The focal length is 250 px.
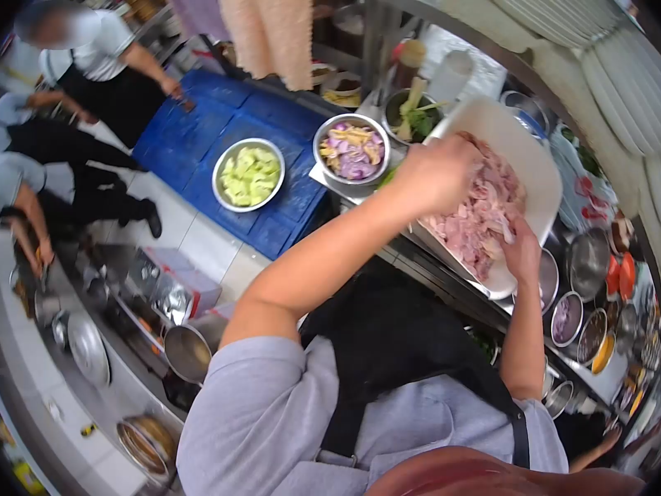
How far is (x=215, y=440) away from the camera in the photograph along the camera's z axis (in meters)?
0.134

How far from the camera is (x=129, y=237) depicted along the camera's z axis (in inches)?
64.32

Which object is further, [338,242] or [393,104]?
[393,104]

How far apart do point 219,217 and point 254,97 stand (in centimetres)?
56.6

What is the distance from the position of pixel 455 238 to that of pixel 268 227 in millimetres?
656

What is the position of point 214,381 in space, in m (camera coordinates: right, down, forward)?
(-0.111, 0.126, 0.199)

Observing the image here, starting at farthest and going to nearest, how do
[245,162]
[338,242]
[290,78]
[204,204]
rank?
[204,204], [245,162], [290,78], [338,242]

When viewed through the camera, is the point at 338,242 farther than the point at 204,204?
No

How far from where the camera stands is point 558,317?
1.747ft

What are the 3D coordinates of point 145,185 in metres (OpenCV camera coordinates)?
(-1.558, -0.532, 1.663)

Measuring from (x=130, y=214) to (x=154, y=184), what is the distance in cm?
33.5

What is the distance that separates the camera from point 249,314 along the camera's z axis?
0.898 ft

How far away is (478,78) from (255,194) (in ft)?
2.891

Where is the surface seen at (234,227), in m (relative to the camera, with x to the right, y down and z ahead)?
(-0.373, -0.079, 0.940)

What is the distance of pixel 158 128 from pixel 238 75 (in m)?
0.509

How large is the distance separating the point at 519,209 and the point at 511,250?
0.210 meters

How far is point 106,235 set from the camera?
5.392ft

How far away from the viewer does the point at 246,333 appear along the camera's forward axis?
0.819ft

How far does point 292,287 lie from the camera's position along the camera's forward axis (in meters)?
0.295

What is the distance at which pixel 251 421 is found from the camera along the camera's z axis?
0.157 meters

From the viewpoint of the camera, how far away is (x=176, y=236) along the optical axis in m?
1.639

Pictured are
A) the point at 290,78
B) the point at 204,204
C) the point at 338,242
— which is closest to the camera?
the point at 338,242
